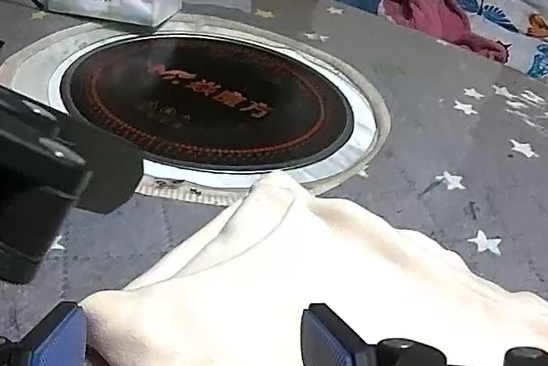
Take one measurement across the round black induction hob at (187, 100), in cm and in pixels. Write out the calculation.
Real span ≈ 23.7 cm
Endpoints: (61, 85), (352, 120)
Span in pixels = sqrt((352 - 61)^2 + (120 - 85)^2) = 293 px
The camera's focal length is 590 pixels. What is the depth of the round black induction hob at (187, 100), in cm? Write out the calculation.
Depth = focal length * real span / span in pixels = 590 * 23.7 / 293 = 47.7 cm
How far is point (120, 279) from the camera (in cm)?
28.9
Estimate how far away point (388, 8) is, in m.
1.587
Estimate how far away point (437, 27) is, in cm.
146.6
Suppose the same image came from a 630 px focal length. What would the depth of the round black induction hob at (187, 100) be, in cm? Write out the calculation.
Depth = focal length * real span / span in pixels = 630 * 23.7 / 293 = 51.0 cm
